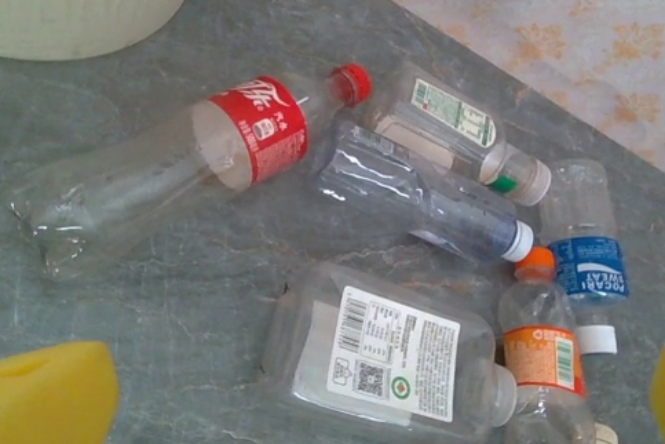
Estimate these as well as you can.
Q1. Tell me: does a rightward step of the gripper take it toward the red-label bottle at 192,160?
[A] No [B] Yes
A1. A

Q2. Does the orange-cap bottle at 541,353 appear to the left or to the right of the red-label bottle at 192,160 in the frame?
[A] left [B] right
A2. B

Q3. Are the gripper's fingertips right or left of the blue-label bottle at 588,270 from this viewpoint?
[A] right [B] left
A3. B

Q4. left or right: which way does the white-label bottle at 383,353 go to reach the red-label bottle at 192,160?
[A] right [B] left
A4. B

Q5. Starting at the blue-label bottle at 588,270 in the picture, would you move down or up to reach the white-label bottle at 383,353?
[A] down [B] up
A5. A

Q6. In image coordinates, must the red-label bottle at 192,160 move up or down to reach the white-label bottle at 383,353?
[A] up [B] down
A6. B

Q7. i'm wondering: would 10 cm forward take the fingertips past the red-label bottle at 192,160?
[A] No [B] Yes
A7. A

